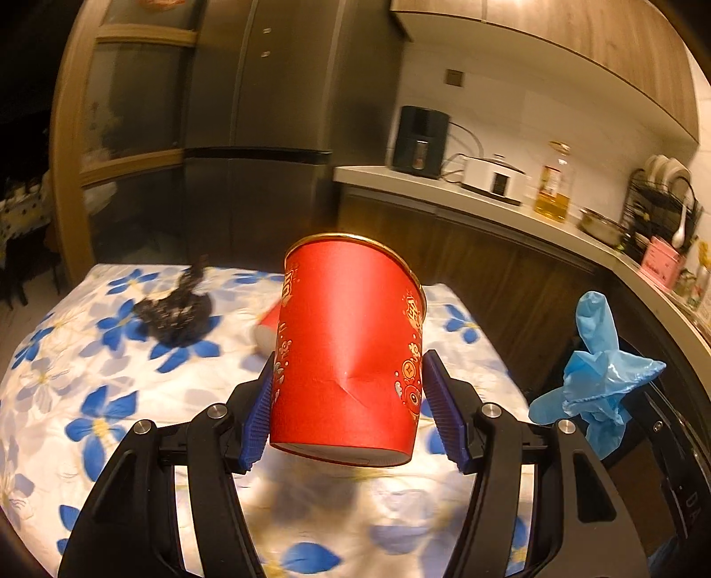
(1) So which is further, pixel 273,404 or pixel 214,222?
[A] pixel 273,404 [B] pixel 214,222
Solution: [B] pixel 214,222
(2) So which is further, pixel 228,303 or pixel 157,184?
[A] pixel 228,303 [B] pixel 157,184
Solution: [B] pixel 157,184
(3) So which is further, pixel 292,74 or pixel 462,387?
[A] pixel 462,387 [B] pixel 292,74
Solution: [B] pixel 292,74
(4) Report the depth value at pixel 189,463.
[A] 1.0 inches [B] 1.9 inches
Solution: [B] 1.9 inches
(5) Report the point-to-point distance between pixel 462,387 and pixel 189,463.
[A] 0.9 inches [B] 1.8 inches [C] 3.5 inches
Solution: [C] 3.5 inches
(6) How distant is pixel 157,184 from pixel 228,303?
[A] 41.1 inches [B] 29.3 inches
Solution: [A] 41.1 inches
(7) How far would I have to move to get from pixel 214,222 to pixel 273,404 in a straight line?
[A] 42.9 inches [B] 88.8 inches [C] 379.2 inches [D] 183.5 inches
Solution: [A] 42.9 inches
